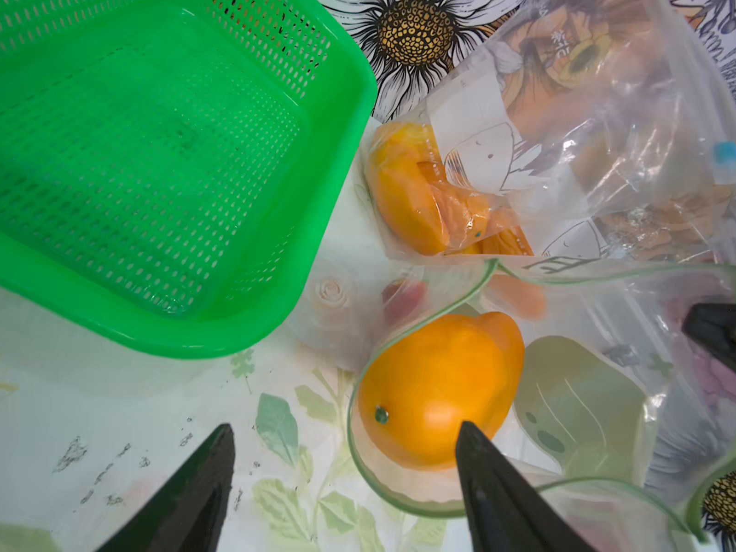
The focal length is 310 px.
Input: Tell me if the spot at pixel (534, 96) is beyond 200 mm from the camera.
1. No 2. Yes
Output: 2
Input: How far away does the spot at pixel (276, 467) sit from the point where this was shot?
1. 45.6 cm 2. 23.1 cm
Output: 2
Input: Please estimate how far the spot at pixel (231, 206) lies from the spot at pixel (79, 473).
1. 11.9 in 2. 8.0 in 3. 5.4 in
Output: 2
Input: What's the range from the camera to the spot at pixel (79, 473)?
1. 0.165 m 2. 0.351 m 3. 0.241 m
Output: 1
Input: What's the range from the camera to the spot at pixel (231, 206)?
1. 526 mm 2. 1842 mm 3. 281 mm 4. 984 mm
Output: 3
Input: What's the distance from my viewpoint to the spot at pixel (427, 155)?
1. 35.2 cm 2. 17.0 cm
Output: 1
